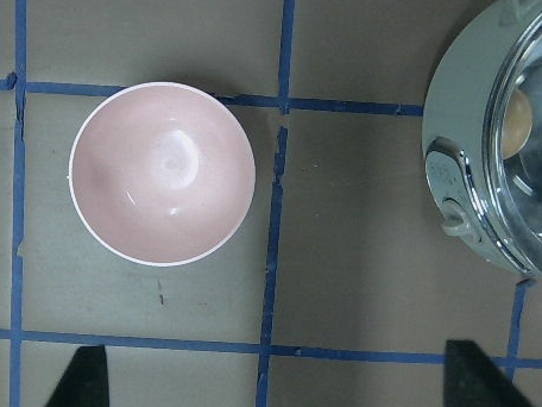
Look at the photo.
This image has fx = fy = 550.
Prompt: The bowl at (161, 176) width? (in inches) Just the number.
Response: 5.9

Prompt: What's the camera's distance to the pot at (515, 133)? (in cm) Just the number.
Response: 43.0

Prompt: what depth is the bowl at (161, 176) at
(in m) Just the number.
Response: 0.503

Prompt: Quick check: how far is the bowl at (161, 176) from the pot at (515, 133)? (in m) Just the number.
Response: 0.298

